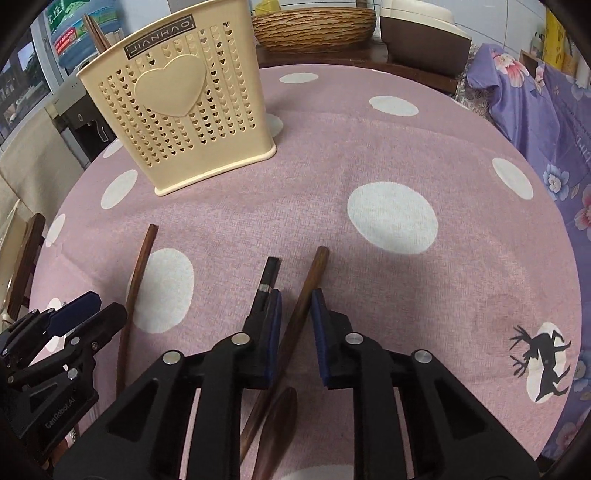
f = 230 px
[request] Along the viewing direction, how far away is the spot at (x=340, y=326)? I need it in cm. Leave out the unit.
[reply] 9.0
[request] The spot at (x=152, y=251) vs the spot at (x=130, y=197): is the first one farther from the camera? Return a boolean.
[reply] false
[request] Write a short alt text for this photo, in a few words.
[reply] Robot grippers over utensils on a polka-dot tablecloth
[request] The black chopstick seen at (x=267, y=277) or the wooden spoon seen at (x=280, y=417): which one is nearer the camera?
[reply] wooden spoon
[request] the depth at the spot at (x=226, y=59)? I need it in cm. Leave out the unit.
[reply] 11.7
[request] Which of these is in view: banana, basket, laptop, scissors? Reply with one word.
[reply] basket
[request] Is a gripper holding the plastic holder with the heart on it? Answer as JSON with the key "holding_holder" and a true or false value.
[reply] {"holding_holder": false}
